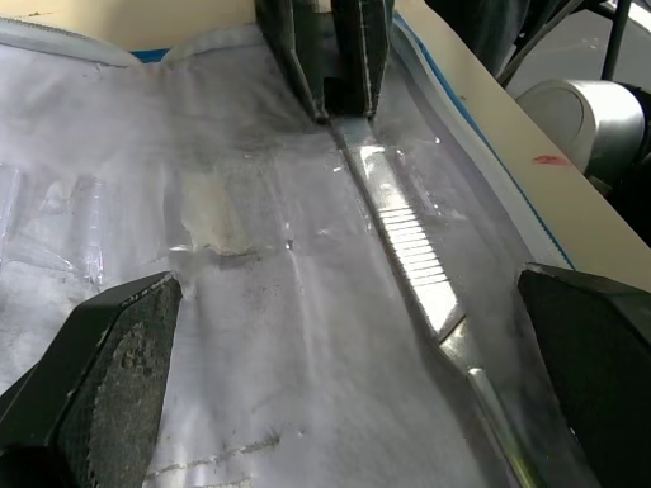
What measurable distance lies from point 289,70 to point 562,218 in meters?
0.079

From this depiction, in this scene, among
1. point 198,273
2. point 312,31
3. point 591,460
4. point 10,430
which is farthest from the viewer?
point 312,31

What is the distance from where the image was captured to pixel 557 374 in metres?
0.084

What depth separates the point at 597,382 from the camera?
0.247ft

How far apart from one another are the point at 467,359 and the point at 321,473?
0.034 meters

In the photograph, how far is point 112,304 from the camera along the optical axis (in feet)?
0.246

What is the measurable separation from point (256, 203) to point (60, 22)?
118mm

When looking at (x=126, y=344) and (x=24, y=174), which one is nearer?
(x=126, y=344)

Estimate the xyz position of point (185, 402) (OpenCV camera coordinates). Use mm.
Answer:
(-25, 28, 88)

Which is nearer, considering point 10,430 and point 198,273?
point 10,430

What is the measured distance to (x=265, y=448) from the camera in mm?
83

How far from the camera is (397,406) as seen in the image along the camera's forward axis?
0.088 metres

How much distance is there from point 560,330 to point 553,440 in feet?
0.063

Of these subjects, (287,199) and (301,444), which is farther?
(287,199)

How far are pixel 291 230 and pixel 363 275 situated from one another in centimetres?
1.9

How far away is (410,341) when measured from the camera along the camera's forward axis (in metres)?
0.097

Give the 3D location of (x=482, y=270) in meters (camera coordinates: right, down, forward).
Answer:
(0.033, 0.006, 0.107)

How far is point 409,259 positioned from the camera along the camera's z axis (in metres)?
0.108

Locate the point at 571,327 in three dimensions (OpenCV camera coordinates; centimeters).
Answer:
(3.9, 1.3, 8.1)

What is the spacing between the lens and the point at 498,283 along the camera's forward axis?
0.105 metres

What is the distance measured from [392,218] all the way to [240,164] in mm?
40

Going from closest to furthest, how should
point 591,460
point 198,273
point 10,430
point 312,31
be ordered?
point 10,430, point 591,460, point 198,273, point 312,31

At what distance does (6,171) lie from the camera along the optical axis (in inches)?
4.50
